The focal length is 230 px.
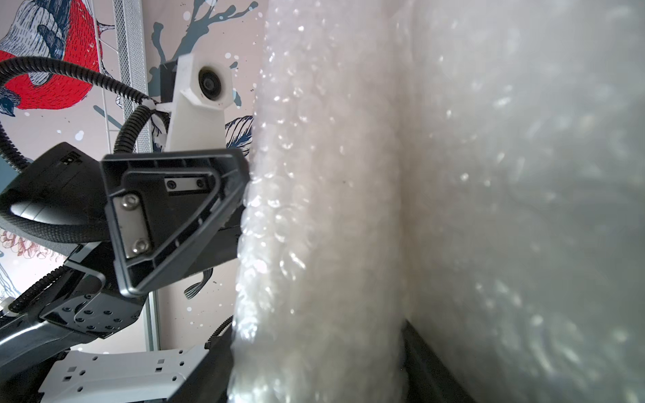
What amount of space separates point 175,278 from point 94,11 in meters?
0.698

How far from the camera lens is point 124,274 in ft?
0.359

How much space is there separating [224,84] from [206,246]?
10.9 centimetres

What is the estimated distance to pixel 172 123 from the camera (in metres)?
0.150

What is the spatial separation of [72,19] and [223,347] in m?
0.767

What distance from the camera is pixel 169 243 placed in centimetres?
11.0

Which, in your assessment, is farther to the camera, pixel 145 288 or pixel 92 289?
pixel 92 289

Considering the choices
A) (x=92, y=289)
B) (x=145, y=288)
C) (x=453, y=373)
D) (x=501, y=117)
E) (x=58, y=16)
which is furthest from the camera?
(x=58, y=16)

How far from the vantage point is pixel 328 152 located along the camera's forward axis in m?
0.069

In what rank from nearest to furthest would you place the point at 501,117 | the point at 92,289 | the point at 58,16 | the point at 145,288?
the point at 501,117
the point at 145,288
the point at 92,289
the point at 58,16

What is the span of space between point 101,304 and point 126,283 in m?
0.111

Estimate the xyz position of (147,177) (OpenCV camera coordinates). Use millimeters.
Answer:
(-91, -12, 118)

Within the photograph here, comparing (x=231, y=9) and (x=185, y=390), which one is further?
(x=231, y=9)

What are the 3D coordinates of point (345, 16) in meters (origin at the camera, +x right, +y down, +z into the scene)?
(0.007, -0.056, 0.074)

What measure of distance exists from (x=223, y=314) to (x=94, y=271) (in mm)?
651

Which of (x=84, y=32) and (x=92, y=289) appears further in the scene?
(x=84, y=32)

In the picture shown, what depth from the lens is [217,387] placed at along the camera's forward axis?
0.069m

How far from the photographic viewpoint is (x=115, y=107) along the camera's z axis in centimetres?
54.6

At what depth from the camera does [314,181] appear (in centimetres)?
6.9

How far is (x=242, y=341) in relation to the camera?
7.0 centimetres

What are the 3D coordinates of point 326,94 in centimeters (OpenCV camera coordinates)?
(0.1, -3.1, 7.1)

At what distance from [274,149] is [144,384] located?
0.440m

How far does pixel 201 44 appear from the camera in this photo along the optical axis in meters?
0.564
